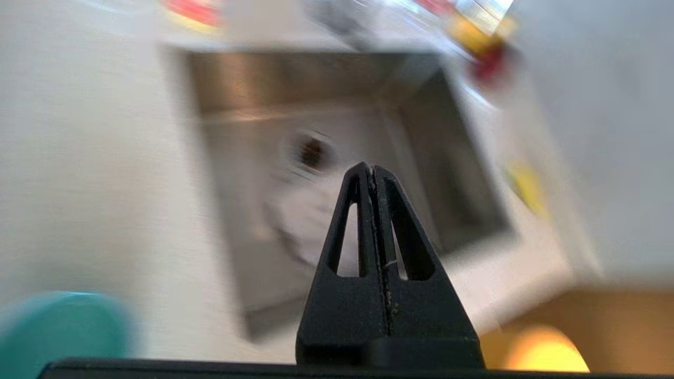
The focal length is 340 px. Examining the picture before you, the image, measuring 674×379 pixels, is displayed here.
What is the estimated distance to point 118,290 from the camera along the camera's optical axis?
37.6 centimetres

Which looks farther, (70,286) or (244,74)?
(244,74)

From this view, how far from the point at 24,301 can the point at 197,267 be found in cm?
16.5

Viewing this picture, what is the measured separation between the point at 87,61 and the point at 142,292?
31.0cm

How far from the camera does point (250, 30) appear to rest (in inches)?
21.73

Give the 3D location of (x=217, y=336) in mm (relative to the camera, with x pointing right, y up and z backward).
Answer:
(-140, -170, -392)

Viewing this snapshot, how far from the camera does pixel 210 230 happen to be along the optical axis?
434 millimetres

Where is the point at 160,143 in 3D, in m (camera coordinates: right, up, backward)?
(-0.234, 0.060, -0.446)

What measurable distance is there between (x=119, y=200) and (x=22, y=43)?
0.764ft

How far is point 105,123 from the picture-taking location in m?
0.428

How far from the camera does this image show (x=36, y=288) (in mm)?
351

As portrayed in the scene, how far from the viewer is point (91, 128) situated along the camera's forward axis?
0.420m

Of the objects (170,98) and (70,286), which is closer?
(70,286)

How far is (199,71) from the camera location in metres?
0.517

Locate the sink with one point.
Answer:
[337,174]

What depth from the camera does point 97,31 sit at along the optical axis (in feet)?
1.517

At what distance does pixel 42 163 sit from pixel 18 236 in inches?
3.32

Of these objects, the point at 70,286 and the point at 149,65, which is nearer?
the point at 70,286
